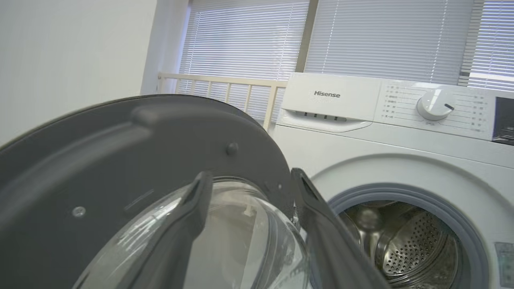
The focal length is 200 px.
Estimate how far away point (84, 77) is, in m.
1.20
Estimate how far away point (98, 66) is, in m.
1.18
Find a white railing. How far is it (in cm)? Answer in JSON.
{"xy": [275, 84], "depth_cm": 107.8}
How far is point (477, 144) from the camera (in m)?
0.30
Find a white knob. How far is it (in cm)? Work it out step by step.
Location: (436, 102)
Endpoints: (423, 117), (449, 91)
Size in the image = sqrt((449 - 423)^2 + (117 - 91)^2) = 37 px
Real size: about 6.2 cm
Distance = focal length * real size / size in the image = 200 * 6.2 / 37 = 33.5 cm
